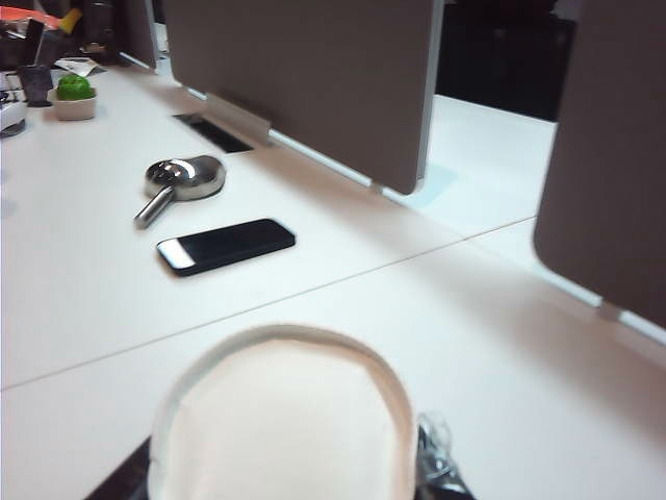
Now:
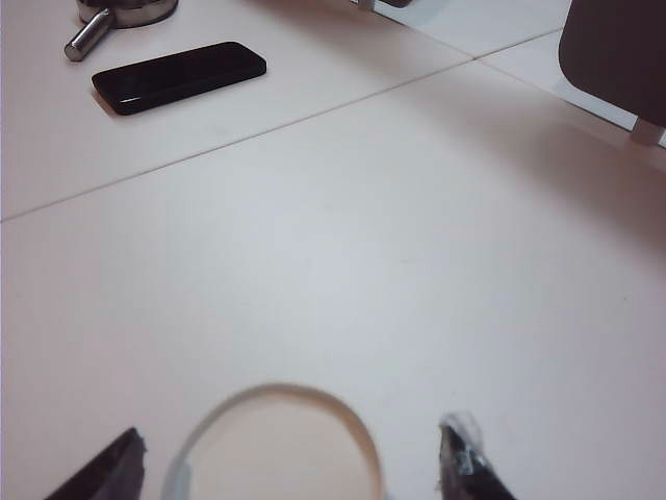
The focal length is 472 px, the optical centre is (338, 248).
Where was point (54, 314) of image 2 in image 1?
[123, 449]
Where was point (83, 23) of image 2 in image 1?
[149, 197]
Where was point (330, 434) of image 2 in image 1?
out of view
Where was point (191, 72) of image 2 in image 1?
[237, 243]
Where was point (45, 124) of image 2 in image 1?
[116, 282]
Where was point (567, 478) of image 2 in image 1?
out of view
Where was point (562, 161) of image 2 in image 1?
[539, 332]
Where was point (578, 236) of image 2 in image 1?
[554, 399]
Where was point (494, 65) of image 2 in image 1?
[482, 245]
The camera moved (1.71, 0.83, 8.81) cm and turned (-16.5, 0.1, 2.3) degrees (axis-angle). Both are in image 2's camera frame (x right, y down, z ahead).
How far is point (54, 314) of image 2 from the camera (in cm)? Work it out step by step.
Match in image 1: (123, 449)
Lens distortion: small
Without the rotation = (123, 449) rotated by (16.5, -0.1, -2.3) degrees = (143, 310)
Parallax in x = 143 − 54 = 89 px
Pixels from centre = 143 − 338 = -195 px
Depth = (focal length × move right − pixels from centre × move ahead) ÷ parallax = (472 × 1.71 − (-195) × 8.81) ÷ 89 = (807.12 − (-1717.95)) ÷ 89 = 2525.07 ÷ 89 = 28.4 cm
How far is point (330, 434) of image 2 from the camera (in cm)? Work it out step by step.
Match in image 1: out of view, so can't triangulate
Depth ≈ 23.1 cm
